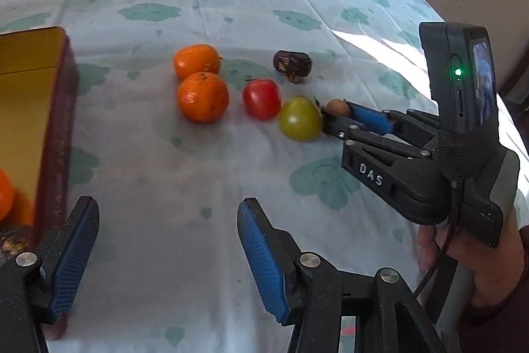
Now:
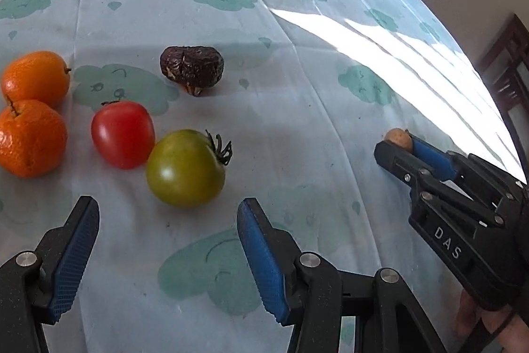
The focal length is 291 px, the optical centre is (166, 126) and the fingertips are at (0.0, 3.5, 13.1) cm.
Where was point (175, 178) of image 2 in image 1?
[298, 121]
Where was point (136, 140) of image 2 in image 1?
[273, 102]
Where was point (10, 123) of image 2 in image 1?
[201, 83]
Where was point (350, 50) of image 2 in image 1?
[386, 61]
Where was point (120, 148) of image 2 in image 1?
[264, 106]
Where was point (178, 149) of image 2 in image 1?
[299, 106]
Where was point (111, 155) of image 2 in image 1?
[257, 109]
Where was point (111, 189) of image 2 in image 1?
[255, 131]
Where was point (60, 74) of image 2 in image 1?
[217, 60]
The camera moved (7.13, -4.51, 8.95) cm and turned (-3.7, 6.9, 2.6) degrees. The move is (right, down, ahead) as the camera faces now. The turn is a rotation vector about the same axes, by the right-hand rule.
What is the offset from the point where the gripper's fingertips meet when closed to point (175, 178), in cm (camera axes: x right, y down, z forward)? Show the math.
Match in image 1: (298, 121)
Lens distortion: too large to triangulate
Estimated depth: about 12.4 cm
Right of the camera = (x - centre x) * depth / focal length = (175 - 166) * 12.4 / 291 = 0.4 cm
Down from the camera = (y - centre y) * depth / focal length = (178 - 126) * 12.4 / 291 = 2.2 cm
Offset = (right, down, depth) - fingertips = (0.4, 2.2, 12.4) - (0.0, 3.5, 13.1) = (0.4, -1.3, -0.7) cm
Between the fingers? maybe
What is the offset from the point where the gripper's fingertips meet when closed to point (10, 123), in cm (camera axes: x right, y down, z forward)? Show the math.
Match in image 1: (201, 83)
Lens distortion: too large to triangulate
Estimated depth: about 12.1 cm
Right of the camera: about -7.2 cm
Down from the camera: about -0.1 cm
Offset = (right, down, depth) - fingertips = (-7.2, -0.1, 12.1) - (0.0, 3.5, 13.1) = (-7.2, -3.6, -1.0) cm
Between the fingers? no
